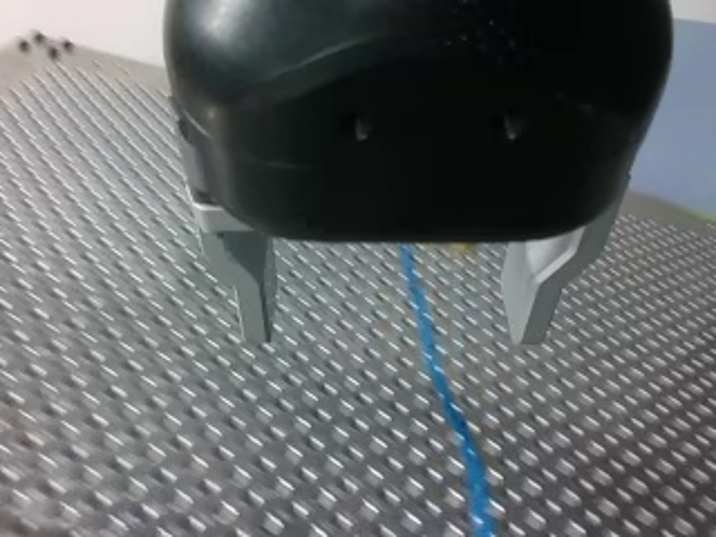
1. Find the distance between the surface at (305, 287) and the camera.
43.7 cm
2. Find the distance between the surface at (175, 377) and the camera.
34.6 cm
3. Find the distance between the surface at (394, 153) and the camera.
8.4 cm
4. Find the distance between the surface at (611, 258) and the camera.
57.0 cm
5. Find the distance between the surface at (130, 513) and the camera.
27.5 cm
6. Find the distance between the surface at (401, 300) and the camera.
44.8 cm
